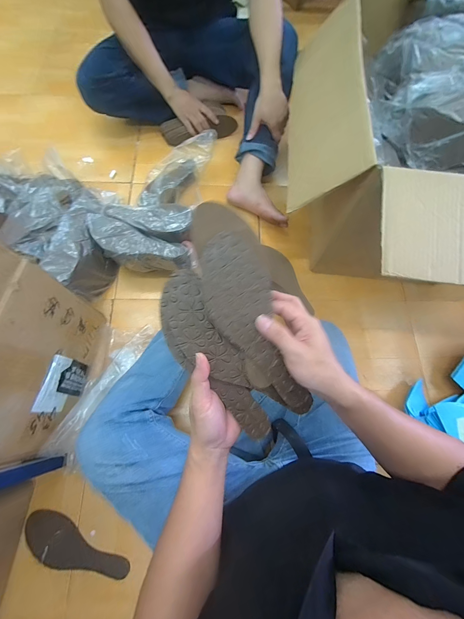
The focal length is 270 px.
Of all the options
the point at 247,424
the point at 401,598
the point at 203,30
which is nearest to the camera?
the point at 401,598

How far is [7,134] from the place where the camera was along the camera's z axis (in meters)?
0.89

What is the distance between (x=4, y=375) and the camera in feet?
1.33

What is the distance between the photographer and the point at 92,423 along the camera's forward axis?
17.91 inches

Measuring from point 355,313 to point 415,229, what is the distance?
0.36 meters

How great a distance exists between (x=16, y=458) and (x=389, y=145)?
1.00 metres

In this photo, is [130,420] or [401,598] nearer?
[401,598]

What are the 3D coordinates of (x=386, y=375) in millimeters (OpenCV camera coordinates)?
(393, 168, 686)

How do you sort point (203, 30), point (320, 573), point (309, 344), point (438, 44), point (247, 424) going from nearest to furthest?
point (320, 573)
point (309, 344)
point (247, 424)
point (438, 44)
point (203, 30)

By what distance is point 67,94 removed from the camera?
99.4 cm

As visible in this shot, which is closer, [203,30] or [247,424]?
[247,424]

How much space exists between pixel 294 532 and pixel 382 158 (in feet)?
2.23

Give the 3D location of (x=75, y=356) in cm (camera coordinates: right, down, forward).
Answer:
(-34.2, 10.3, 59.2)

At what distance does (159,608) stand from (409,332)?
770 millimetres

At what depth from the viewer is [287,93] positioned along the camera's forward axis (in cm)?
75.6

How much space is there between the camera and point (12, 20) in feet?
3.76

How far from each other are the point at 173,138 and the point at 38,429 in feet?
2.99

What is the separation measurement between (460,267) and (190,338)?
42.5 centimetres

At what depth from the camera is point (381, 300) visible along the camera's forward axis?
0.76 metres

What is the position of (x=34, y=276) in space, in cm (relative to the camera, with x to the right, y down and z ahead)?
(-31.2, -5.2, 42.7)

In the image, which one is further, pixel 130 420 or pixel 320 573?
pixel 130 420

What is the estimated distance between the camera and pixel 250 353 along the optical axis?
32.2 cm

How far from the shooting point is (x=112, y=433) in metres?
0.45
